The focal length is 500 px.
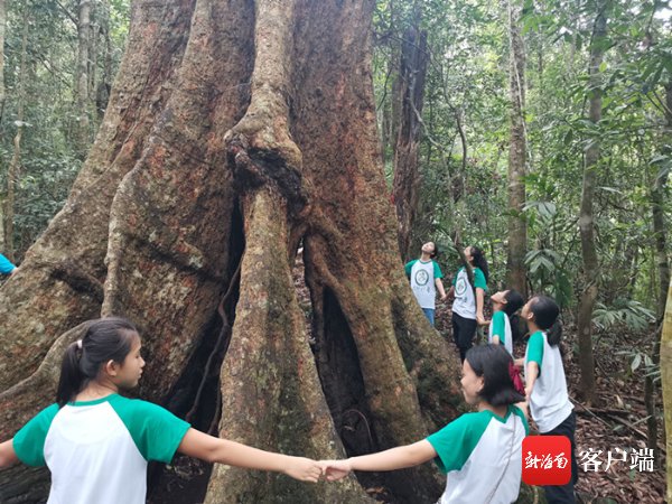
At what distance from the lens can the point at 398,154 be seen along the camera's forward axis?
8141 millimetres

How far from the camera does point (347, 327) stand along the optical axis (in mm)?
4723

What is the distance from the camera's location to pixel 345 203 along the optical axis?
4914 mm

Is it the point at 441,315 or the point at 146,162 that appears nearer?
the point at 146,162

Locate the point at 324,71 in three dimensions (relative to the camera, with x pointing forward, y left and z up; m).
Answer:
(5.24, 0.12, 1.89)

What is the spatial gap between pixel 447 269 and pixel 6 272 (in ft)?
24.0

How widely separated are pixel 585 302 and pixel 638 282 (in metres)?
5.44

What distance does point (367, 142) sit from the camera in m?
5.02

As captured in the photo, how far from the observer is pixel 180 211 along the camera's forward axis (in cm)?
412

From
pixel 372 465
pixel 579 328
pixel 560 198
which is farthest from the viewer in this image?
pixel 560 198

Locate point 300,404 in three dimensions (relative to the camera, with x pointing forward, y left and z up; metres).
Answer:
(3.25, 0.23, -0.99)

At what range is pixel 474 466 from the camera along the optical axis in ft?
7.12

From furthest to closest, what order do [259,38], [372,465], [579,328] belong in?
[579,328]
[259,38]
[372,465]

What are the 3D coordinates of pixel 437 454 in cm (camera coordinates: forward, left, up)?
(216, -44, -87)

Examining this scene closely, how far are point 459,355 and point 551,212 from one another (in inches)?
96.4

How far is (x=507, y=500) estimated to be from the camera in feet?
7.41

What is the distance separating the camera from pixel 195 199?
13.9ft

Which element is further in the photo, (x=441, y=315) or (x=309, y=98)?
(x=441, y=315)

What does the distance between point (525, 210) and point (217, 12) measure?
4308 mm

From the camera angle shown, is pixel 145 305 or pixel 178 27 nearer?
pixel 145 305

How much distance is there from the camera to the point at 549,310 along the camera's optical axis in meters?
3.81

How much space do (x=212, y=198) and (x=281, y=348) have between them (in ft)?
5.42

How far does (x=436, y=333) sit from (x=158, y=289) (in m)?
2.42
